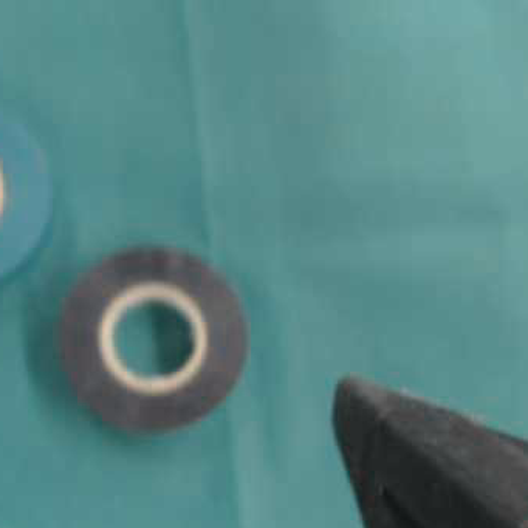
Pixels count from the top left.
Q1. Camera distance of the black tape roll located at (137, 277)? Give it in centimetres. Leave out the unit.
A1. 35.3

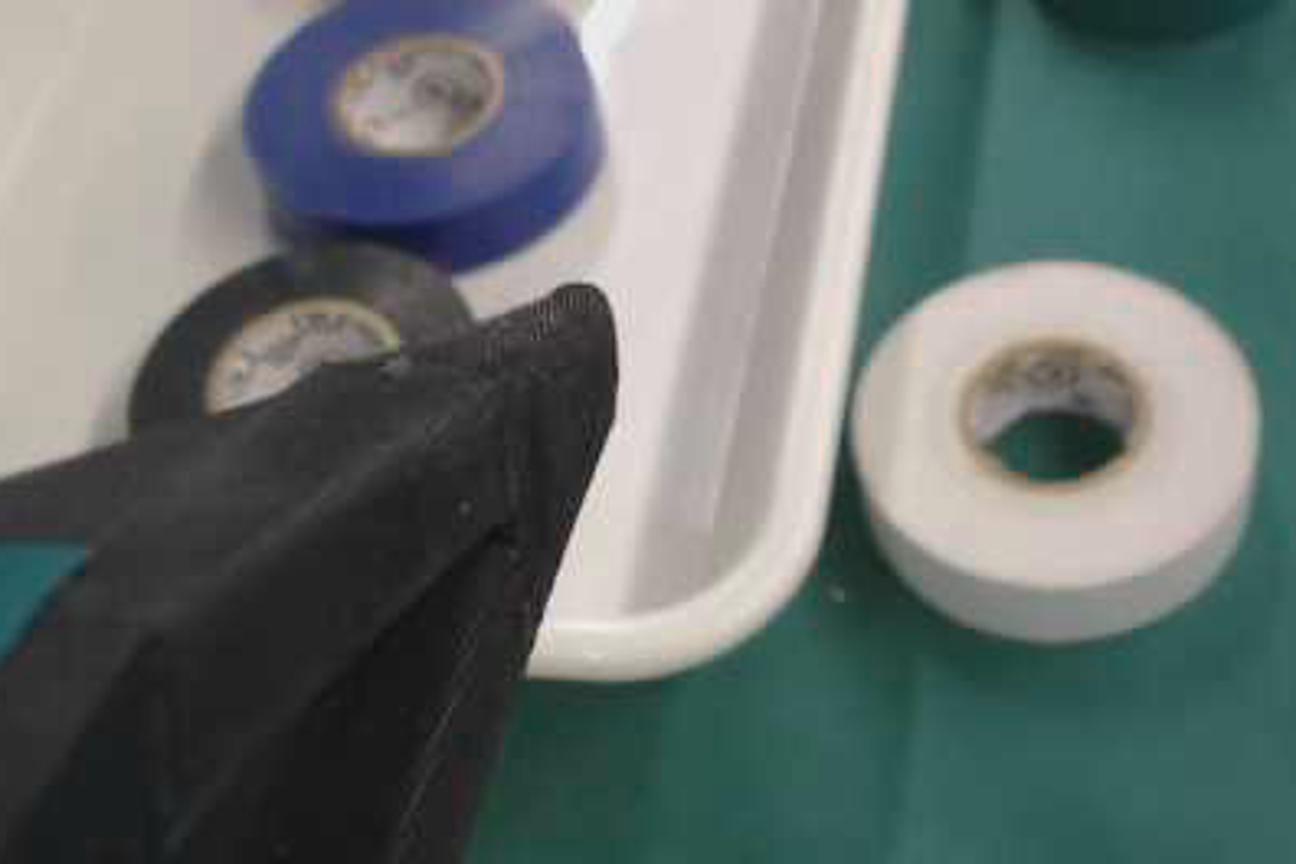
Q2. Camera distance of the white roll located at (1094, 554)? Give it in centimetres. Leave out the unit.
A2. 36.9

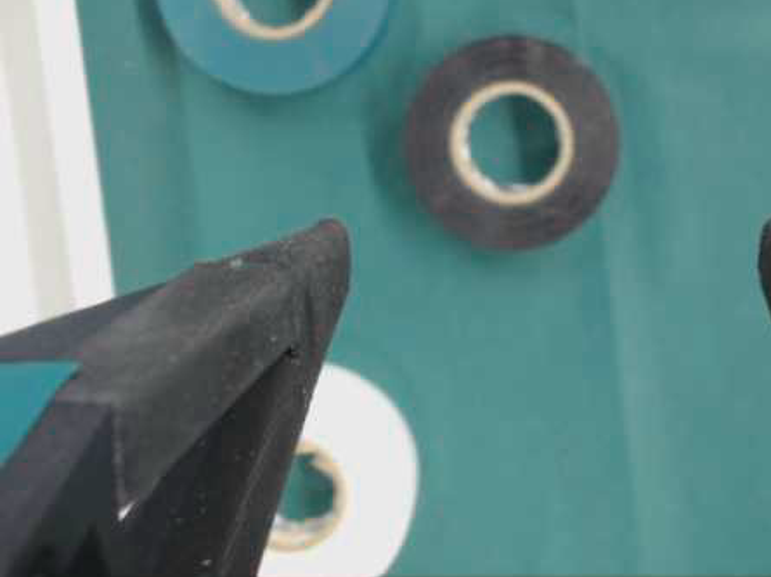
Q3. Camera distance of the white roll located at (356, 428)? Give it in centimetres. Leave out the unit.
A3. 34.8

